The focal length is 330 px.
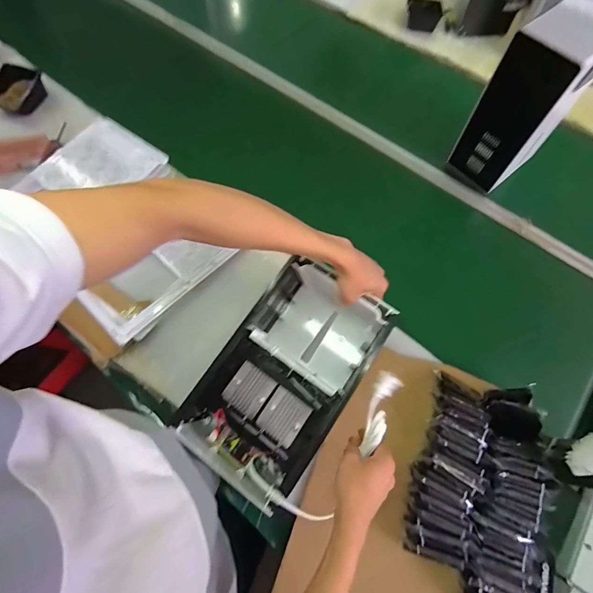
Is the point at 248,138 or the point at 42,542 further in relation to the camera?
the point at 248,138

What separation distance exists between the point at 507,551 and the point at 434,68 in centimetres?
132.5

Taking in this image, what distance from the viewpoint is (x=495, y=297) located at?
94.6 cm

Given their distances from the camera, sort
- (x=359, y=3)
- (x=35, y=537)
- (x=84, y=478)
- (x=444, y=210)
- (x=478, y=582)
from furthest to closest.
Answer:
(x=359, y=3)
(x=444, y=210)
(x=478, y=582)
(x=84, y=478)
(x=35, y=537)

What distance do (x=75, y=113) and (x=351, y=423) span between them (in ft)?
3.60

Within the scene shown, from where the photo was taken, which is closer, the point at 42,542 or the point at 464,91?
the point at 42,542

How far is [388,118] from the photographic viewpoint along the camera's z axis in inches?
51.76

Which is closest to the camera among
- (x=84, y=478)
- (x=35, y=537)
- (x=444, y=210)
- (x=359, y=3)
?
(x=35, y=537)

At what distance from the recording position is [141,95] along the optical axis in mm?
1457

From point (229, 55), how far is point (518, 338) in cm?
124.8

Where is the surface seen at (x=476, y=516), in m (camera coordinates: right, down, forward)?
(0.290, 0.350, 0.535)

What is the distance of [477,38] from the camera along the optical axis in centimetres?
106.3

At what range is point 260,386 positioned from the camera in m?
0.58

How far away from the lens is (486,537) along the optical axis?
20.58 inches

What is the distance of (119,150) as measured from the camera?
74.7 centimetres

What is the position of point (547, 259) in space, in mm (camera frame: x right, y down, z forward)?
(681, -99, 848)

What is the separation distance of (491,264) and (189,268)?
2.722 ft

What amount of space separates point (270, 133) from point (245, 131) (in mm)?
104

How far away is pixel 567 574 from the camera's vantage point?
53.3cm

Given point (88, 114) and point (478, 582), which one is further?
point (88, 114)

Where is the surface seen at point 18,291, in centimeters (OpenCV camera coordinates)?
(-17.4, -0.4, 22.7)

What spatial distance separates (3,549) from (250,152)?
4.531 feet

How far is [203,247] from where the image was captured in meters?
0.76
